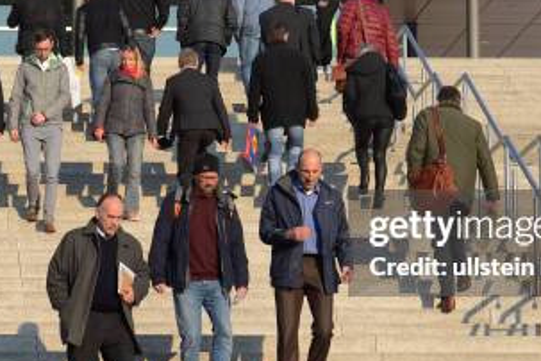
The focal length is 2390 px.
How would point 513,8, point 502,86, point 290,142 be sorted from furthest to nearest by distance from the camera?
point 513,8, point 502,86, point 290,142

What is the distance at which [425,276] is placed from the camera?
1822 centimetres

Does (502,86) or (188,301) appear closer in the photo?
(188,301)

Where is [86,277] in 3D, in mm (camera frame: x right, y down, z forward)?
(-1190, 629, 15448)

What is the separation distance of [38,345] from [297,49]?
5.16 metres

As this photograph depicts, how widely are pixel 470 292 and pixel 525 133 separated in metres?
6.21

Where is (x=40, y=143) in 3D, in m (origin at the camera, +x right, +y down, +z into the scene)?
(-1.91, -0.30, 19.75)

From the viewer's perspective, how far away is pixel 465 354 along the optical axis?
1700 centimetres

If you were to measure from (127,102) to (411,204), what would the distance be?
2602 mm

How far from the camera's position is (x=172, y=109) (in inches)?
768

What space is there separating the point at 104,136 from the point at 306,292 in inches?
160

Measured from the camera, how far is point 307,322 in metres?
17.5

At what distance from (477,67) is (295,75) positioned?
7381 millimetres

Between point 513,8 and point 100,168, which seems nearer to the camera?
point 100,168

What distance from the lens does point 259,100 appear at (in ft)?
65.1

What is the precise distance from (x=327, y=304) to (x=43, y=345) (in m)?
2.13

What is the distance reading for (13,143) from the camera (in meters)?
22.2

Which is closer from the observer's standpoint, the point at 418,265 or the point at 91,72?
the point at 418,265

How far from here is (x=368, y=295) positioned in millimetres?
18065

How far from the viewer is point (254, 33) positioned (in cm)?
2286

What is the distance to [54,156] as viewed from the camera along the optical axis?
1949cm

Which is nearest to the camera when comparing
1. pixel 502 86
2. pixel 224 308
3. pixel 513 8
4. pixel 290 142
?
pixel 224 308

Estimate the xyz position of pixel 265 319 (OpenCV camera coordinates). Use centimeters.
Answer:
(-4, 102, 1759)
